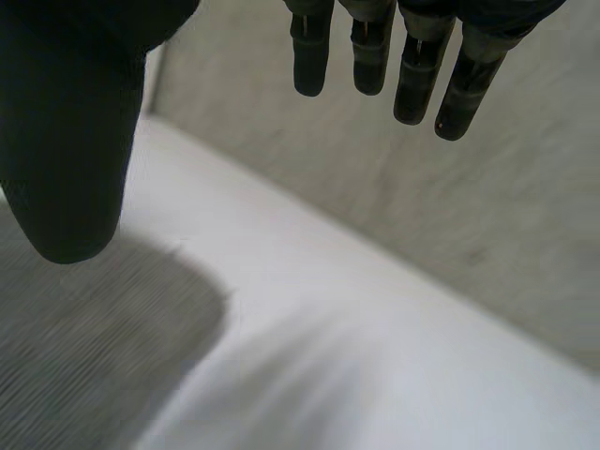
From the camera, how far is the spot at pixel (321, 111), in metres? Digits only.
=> 0.683
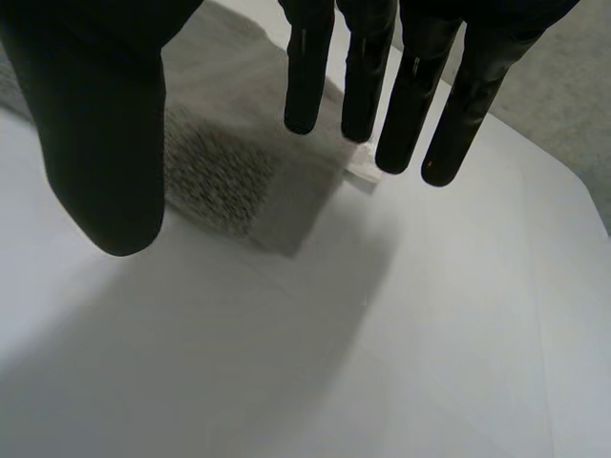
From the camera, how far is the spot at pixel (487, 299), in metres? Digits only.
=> 0.288
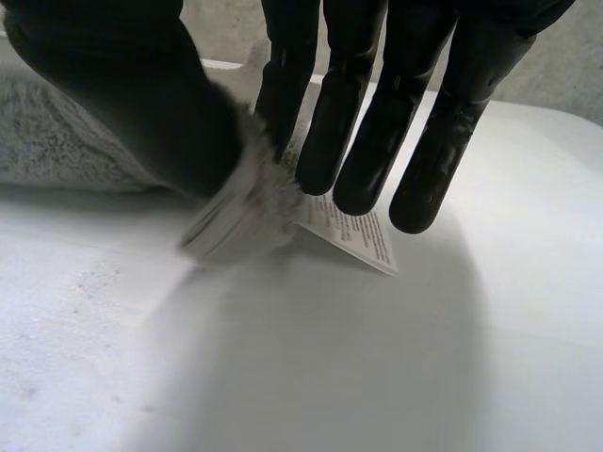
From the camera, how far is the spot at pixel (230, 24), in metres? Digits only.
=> 0.599
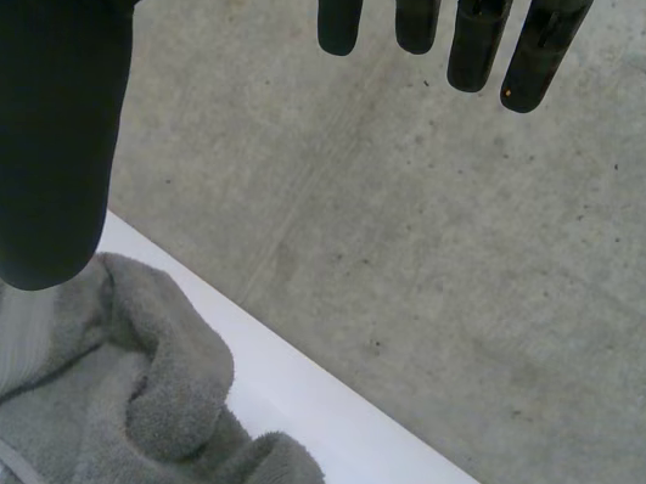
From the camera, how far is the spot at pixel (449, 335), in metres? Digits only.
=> 0.666
